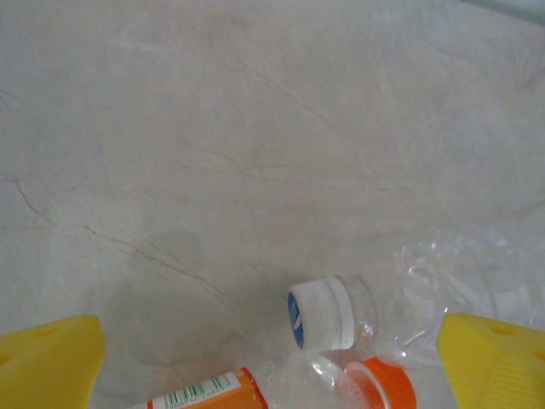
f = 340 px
Are the gripper fingertips closer than 3 centimeters to the white label at (226, 383)? Return JSON.
Answer:
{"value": false}
